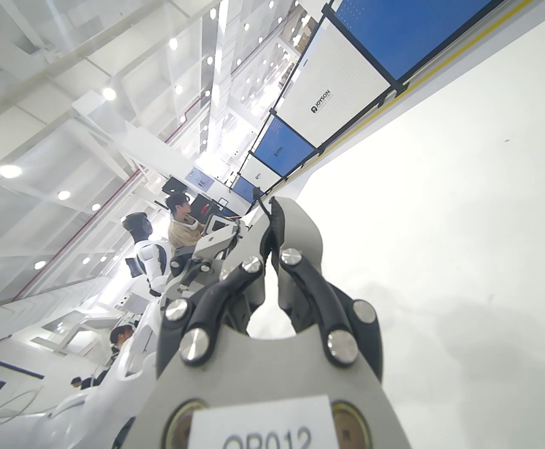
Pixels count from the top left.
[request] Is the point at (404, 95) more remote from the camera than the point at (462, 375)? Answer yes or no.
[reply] yes
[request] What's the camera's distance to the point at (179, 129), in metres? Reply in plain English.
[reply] 5.66 meters, roughly.
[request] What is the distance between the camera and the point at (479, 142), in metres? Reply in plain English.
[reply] Looks like 0.24 meters.
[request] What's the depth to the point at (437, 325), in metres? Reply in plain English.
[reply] 0.16 meters.
